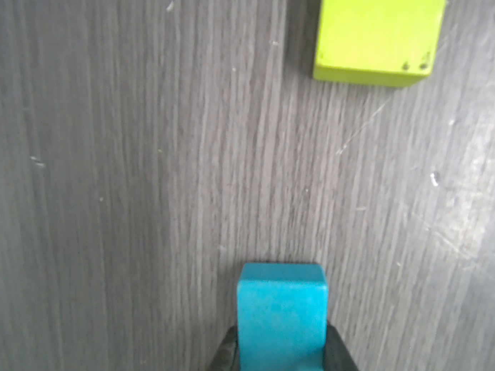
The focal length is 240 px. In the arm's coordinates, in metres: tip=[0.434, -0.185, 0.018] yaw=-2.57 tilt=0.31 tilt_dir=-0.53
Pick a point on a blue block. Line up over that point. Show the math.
Blue block: pixel (282, 290)
Spot straight below the gripper: (277, 342)
Gap right in the image ≈ 0.004 m
Gap up in the image ≈ 0.031 m
Image right, in the arm's axes = (cos(yaw), sin(yaw)) = (cos(-2.57), sin(-2.57)) = (-0.841, -0.541)
Image up, in the arm's axes = (-sin(yaw), cos(yaw)) = (0.541, -0.841)
Move = gap right × image right + gap up × image up = 0.004 × (-0.841, -0.541) + 0.031 × (0.541, -0.841) = (0.013, -0.028) m
Goal = tip + move = (0.434, -0.185) + (0.013, -0.028) = (0.447, -0.213) m
Length of the move = √(0.013² + (-0.028)²) = 0.031 m
Already lined up (within 0.02 m)? 0.031 ≥ 0.02, so no
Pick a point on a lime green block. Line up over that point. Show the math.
Lime green block: pixel (377, 39)
Spot straight below the gripper: (277, 342)
Gap right in the image ≈ 0.027 m
Gap up in the image ≈ 0.093 m
Image right, in the arm's axes = (cos(yaw), sin(yaw)) = (cos(-2.57), sin(-2.57)) = (-0.841, -0.541)
Image up, in the arm's axes = (-sin(yaw), cos(yaw)) = (0.541, -0.841)
Move = gap right × image right + gap up × image up = 0.027 × (-0.841, -0.541) + 0.093 × (0.541, -0.841) = (0.028, -0.093) m
Goal = tip + move = (0.434, -0.185) + (0.028, -0.093) = (0.462, -0.278) m
Length of the move = √(0.028² + (-0.093)²) = 0.097 m
Already lined up (within 0.02 m)? 0.097 ≥ 0.02, so no
